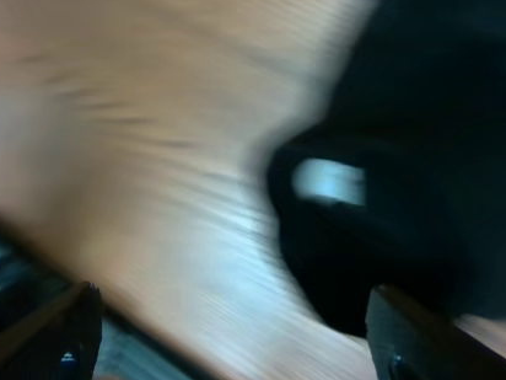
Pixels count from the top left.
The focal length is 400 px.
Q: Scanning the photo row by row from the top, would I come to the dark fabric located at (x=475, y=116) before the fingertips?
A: Yes.
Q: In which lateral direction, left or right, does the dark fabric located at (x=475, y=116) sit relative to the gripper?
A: Right.
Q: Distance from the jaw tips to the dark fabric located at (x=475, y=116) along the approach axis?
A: Approximately 16.2 centimeters.
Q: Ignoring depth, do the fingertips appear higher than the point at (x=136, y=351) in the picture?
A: Yes.
